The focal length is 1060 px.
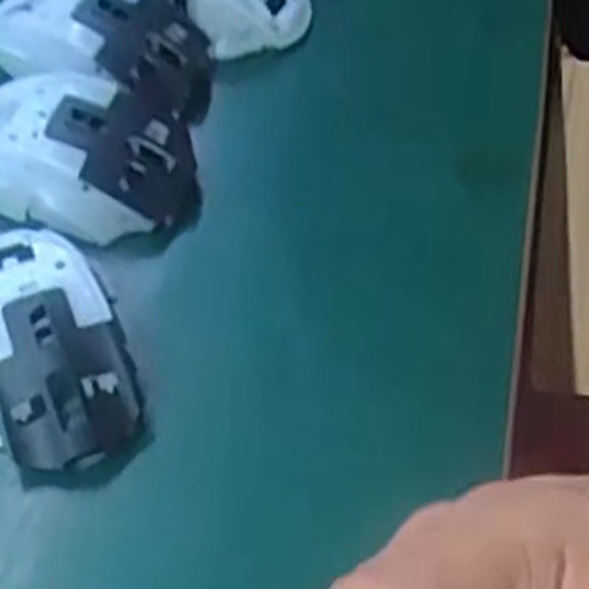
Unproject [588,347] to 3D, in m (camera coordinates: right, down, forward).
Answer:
(0.201, 0.036, 0.733)

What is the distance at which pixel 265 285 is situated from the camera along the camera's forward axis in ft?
1.528

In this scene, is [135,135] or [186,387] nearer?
[186,387]

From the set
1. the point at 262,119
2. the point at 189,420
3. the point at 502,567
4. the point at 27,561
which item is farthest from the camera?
the point at 262,119

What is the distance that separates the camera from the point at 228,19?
548 millimetres

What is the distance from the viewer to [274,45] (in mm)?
554

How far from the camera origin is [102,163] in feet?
1.542

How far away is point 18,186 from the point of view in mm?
468

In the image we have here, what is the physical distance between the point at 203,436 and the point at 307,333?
6.4 cm

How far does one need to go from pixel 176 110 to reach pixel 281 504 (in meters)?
0.203

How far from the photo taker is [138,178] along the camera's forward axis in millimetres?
478

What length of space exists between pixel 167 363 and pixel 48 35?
185 mm

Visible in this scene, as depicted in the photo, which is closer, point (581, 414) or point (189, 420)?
point (189, 420)

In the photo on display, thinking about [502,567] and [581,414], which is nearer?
[502,567]

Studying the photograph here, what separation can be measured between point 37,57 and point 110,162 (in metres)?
0.083

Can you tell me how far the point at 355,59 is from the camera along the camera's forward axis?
1.946 feet

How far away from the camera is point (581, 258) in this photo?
68.8 cm

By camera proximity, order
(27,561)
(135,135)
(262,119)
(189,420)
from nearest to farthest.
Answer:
(27,561) → (189,420) → (135,135) → (262,119)

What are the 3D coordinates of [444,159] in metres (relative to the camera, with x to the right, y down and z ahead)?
(0.071, -0.064, 0.509)

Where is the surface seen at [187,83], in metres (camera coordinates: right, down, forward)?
(-0.053, -0.104, 0.526)

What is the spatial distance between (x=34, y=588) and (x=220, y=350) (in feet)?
0.402

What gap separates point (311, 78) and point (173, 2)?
80 mm

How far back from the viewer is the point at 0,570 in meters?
0.391
